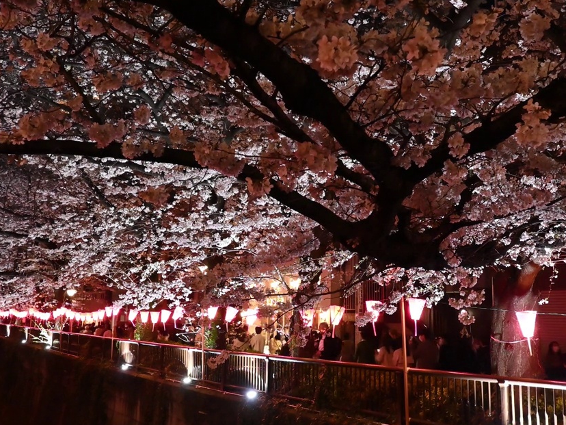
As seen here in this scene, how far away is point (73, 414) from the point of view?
18191mm

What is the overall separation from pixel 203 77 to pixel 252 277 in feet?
19.0

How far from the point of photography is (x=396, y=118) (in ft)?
22.1

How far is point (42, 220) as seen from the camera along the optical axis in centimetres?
2172

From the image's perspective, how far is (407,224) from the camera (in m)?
6.61

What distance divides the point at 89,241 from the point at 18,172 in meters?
3.56

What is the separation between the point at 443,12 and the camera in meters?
9.55

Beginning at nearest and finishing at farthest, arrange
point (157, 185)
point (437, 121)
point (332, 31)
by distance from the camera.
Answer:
point (332, 31)
point (437, 121)
point (157, 185)

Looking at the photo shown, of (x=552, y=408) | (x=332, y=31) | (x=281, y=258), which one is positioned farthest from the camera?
(x=281, y=258)

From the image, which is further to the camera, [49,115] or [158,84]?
[158,84]

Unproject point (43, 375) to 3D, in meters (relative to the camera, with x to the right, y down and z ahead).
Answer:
(-8.15, 5.54, 22.46)

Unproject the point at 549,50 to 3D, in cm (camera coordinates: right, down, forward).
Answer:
(327, -200, 849)

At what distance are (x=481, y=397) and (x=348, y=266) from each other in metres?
12.3

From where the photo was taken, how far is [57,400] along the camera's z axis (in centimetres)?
2011

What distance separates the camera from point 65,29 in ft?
34.4

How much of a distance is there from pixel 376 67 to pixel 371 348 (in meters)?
5.42

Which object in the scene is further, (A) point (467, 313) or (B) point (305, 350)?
(B) point (305, 350)

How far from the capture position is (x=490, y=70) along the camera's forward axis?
985 cm

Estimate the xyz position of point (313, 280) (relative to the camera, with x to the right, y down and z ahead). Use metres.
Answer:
(0.54, 1.22, 12.06)

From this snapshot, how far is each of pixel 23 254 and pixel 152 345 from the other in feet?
46.1

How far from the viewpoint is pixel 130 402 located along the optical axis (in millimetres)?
15132

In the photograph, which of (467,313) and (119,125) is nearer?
(119,125)

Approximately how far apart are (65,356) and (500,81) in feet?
61.9
